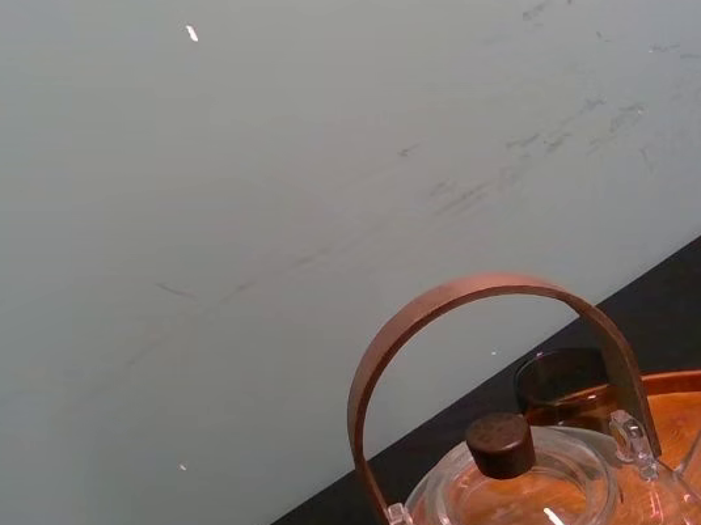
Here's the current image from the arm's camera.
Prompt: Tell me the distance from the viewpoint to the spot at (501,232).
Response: 46.8 cm

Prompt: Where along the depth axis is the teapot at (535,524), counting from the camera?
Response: 19.8 cm

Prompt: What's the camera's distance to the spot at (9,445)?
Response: 37.1 cm

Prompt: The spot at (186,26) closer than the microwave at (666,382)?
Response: This image doesn't seem to have a microwave in it.

